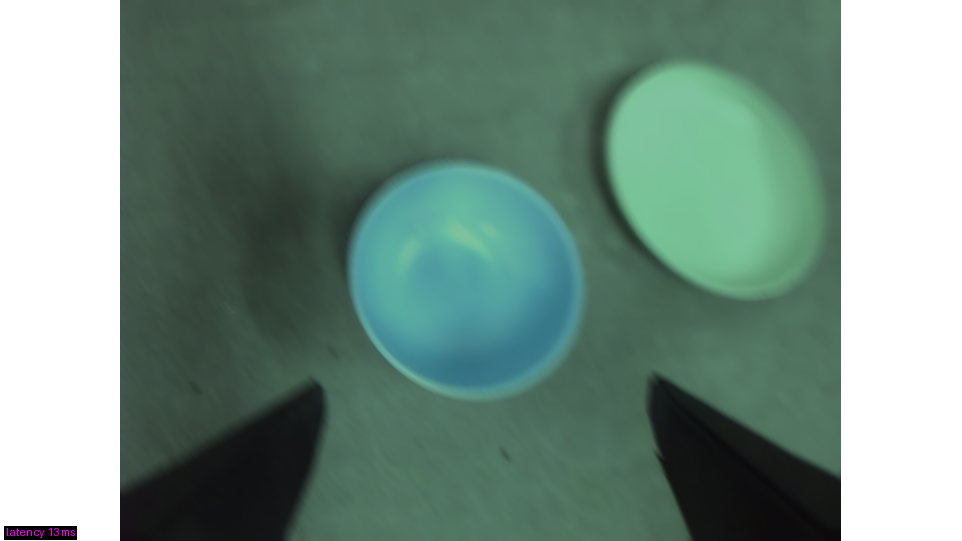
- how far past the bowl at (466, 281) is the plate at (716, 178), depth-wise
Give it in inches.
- About 3.8in
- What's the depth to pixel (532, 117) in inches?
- About 15.7in
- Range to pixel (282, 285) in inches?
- About 12.2in
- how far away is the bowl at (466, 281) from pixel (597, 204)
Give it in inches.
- About 5.0in
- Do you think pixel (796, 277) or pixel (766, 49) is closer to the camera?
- Pixel (796, 277)
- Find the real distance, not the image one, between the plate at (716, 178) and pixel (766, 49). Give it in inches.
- About 7.0in
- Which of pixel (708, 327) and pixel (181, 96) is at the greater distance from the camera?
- Pixel (708, 327)
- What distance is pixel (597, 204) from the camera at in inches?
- About 15.6in
